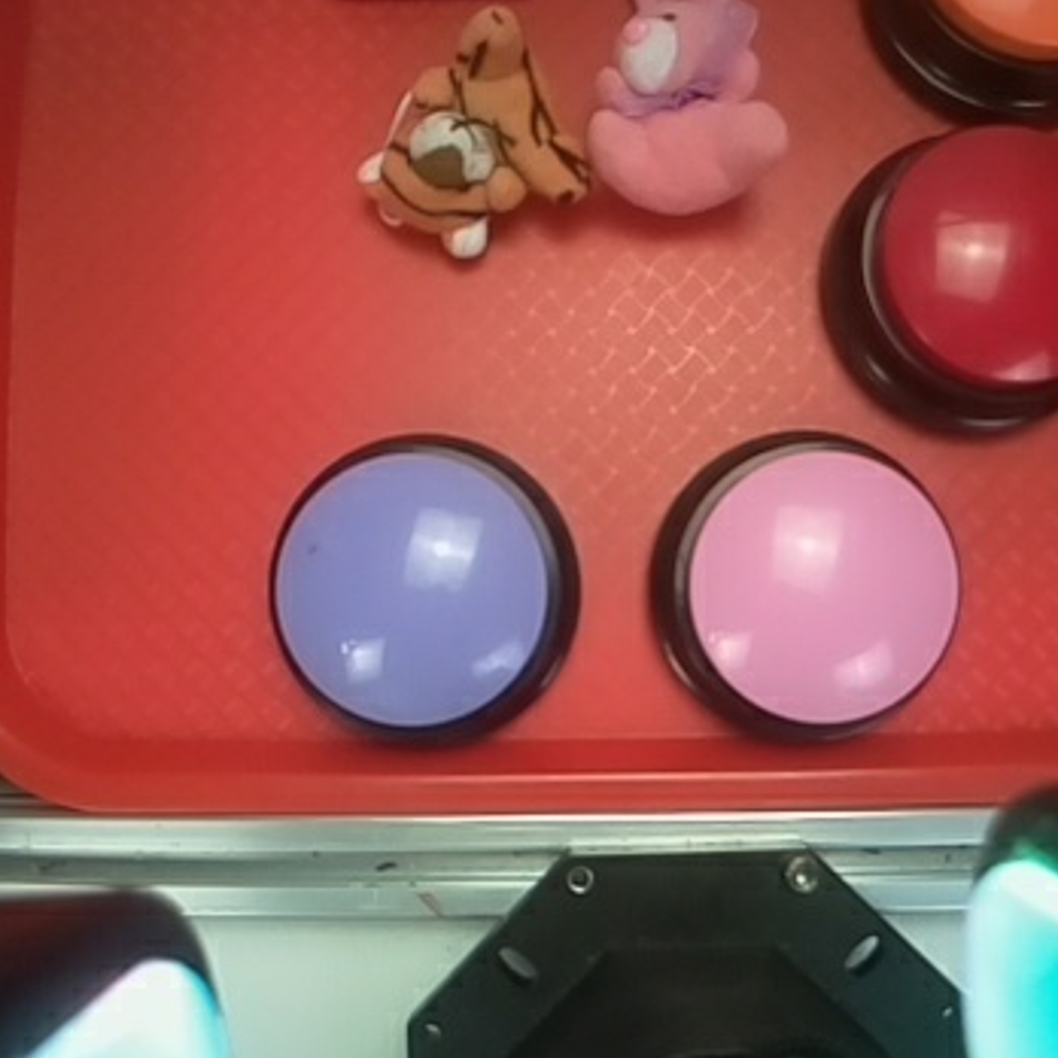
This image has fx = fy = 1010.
For a 6 inches opening, is the pink button near (x=810, y=588) narrow enough?
[A] Yes
[B] No

A

distance the red tray near (x=19, y=363) and the red button near (x=995, y=269)
[A] 18.7 inches
[B] 6.3 inches
[C] 32.4 inches
[D] 10.8 inches

D

Give your best guess for how wide the purple button near (x=424, y=588) is.
[A] 3.1 inches
[B] 2.0 inches

A

